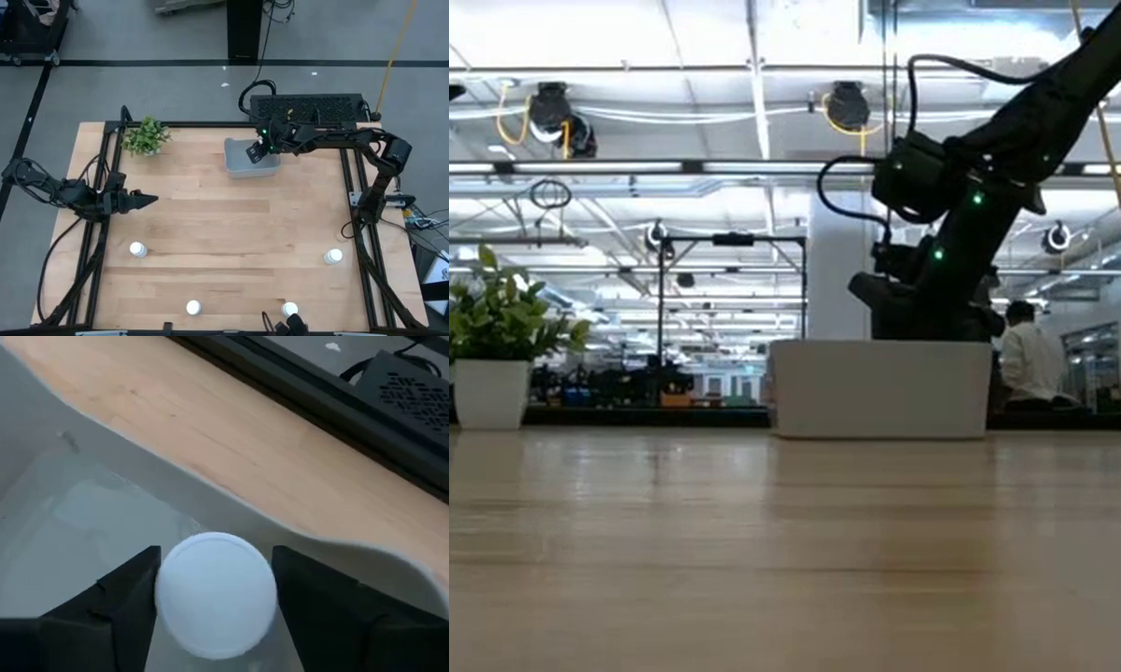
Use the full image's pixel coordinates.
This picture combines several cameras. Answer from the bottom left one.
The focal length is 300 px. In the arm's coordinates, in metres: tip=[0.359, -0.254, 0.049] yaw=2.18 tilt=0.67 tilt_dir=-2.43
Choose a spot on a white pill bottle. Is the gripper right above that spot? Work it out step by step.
White pill bottle: at (215, 592)
Spot straight below the gripper: (215, 557)
Error right in the picture ≈ 0.000 m
Error up in the picture ≈ -0.012 m
Picture right, in the arm's axes = (cos(yaw), sin(yaw)) = (cos(2.18), sin(2.18)) = (-0.572, 0.820)
Picture up, in the arm's axes = (-sin(yaw), cos(yaw)) = (-0.820, -0.572)
Move = error right × picture right + error up × picture up = 0.000 × (-0.572, 0.820) + (-0.012) × (-0.820, -0.572) = (0.010, 0.007) m
New position = tip + move = (0.359, -0.254) + (0.010, 0.007) = (0.369, -0.247) m
Length of the move = √(0.010² + 0.007²) = 0.012 m
Lined up (within 0.02 m)? 0.012 < 0.02, so yes
